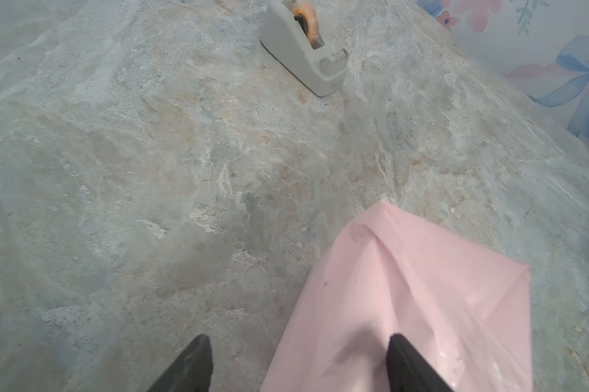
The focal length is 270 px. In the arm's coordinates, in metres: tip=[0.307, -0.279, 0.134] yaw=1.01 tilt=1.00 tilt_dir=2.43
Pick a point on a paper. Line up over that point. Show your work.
Paper: pixel (401, 280)
Going straight down, the gripper lands at: (261, 353)
Error right in the image ≈ 0.041 m
Error up in the image ≈ 0.022 m
Image right, in the arm's axes = (cos(yaw), sin(yaw)) = (cos(1.01), sin(1.01)) = (0.532, 0.847)
Image up, in the arm's axes = (-sin(yaw), cos(yaw)) = (-0.847, 0.532)
Move = error right × image right + error up × image up = 0.041 × (0.532, 0.847) + 0.022 × (-0.847, 0.532) = (0.003, 0.046) m
Goal = tip + move = (0.307, -0.279) + (0.003, 0.046) = (0.310, -0.233) m
Length of the move = √(0.003² + 0.046²) = 0.046 m
Already lined up (within 0.02 m)? 0.046 ≥ 0.02, so no
